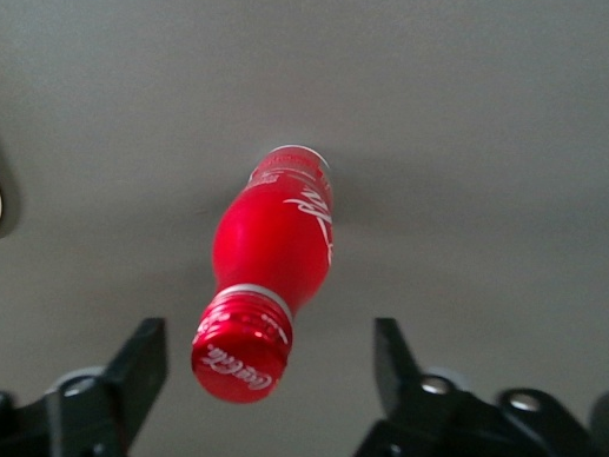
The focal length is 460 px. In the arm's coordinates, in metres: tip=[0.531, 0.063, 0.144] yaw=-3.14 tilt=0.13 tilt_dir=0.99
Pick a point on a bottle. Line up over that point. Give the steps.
Bottle: at (275, 236)
Spot straight below the gripper: (295, 203)
Offset right in the image: about 0.004 m
Offset up in the image: about 0.034 m (measured parallel to the ground, though from here the point appears below the landing spot)
Image right, in the arm's axes = (cos(yaw), sin(yaw)) = (cos(-3.14), sin(-3.14)) = (-1.000, -0.002)
Image up, in the arm's axes = (-sin(yaw), cos(yaw)) = (0.002, -1.000)
Move = offset right * image right + offset up * image up = 0.004 * (-1.000, -0.002) + 0.034 * (0.002, -1.000) = (-0.004, -0.034) m
Target = tip + move = (0.531, 0.063) + (-0.004, -0.034) = (0.527, 0.029) m
Length of the move = sqrt((-0.004)^2 + (-0.034)^2) = 0.034 m
Lined up already (within 0.02 m)? 0.034 >= 0.02, so no
